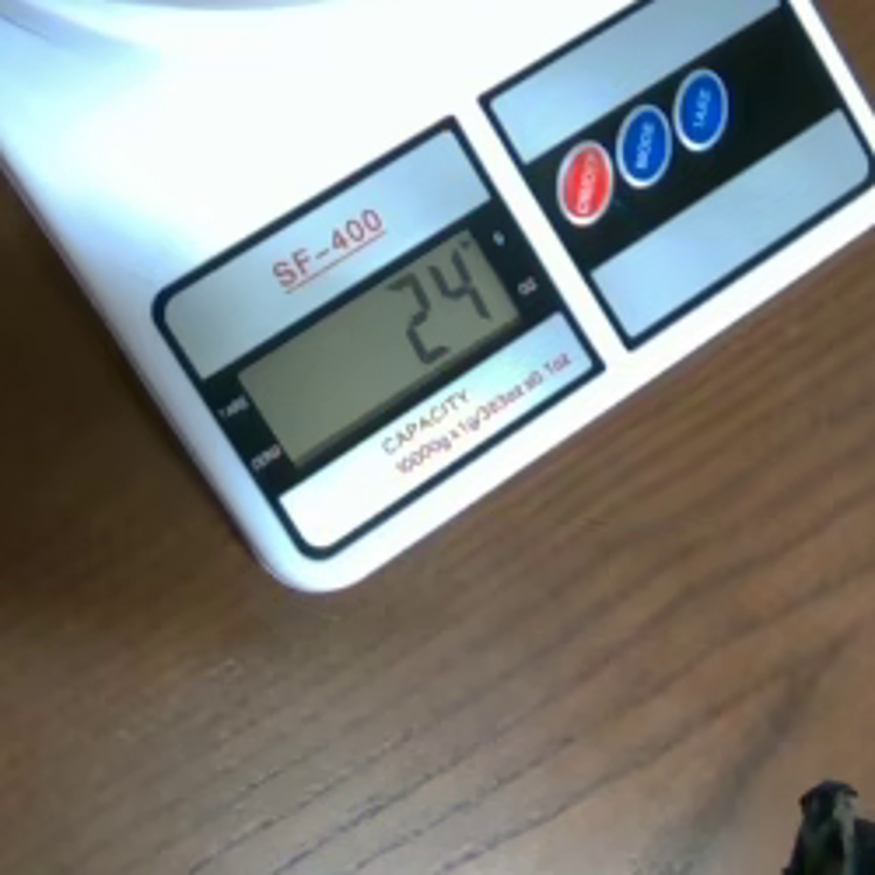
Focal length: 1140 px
### Suppose the fingers open to 3.9 cm. Is the display too wide to slip between them? (Y/N)
N

### To get the scale at (425, 197) to the display, which way does it have to go in the frame: down or up?
Down

